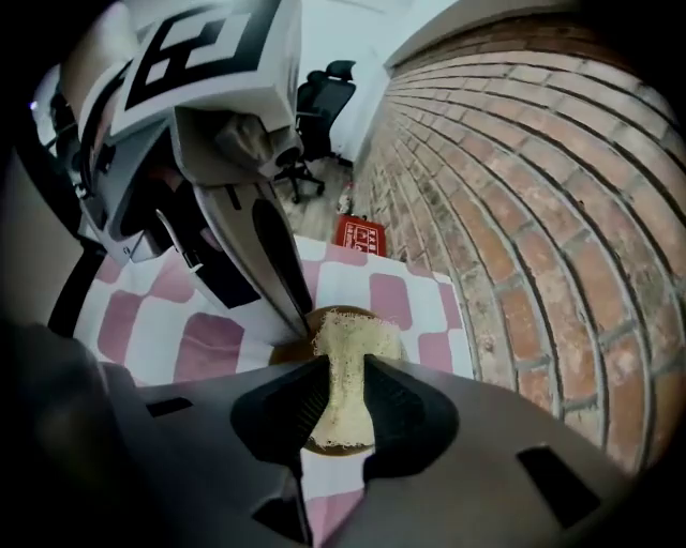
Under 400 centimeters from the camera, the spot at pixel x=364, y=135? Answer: yes
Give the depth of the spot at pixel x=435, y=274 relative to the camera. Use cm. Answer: 29 centimeters
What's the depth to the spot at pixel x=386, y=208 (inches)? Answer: 28 inches
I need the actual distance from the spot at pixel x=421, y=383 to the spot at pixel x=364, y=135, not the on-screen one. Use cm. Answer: 244 centimeters
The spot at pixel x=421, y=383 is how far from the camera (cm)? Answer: 6 centimeters
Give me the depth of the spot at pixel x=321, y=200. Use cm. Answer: 144 centimeters
